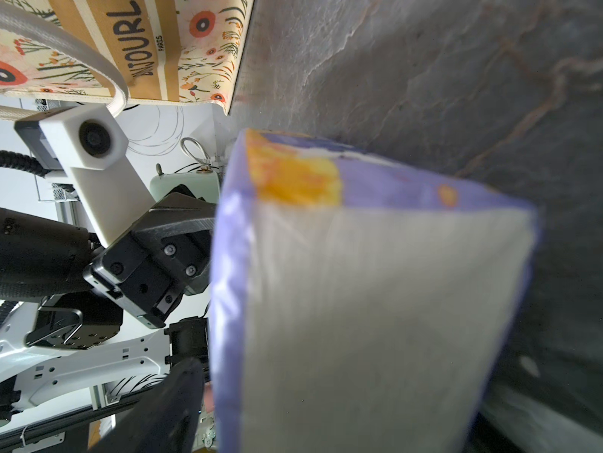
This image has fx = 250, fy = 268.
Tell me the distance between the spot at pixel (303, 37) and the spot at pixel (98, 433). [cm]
117.1 centimeters

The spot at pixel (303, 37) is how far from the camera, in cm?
16.7 centimeters

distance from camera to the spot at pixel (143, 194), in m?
0.210 meters

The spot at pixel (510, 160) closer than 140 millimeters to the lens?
Yep

